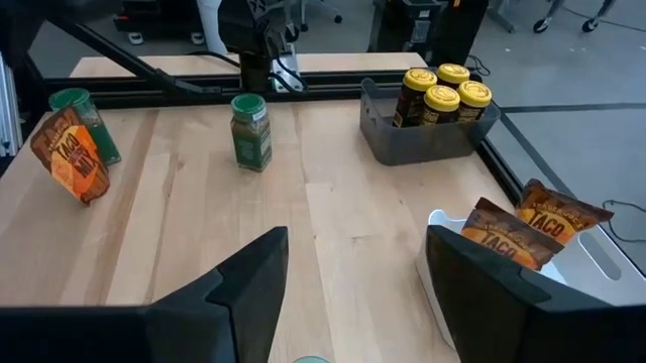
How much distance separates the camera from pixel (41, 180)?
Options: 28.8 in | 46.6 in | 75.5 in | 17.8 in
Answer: 17.8 in
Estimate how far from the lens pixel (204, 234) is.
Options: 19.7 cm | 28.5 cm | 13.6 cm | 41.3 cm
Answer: 41.3 cm
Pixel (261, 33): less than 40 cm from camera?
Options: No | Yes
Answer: No
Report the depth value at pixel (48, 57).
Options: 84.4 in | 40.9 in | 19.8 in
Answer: 84.4 in
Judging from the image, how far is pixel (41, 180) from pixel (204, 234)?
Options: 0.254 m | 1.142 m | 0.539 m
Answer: 0.254 m
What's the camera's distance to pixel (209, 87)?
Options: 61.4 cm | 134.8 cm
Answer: 61.4 cm
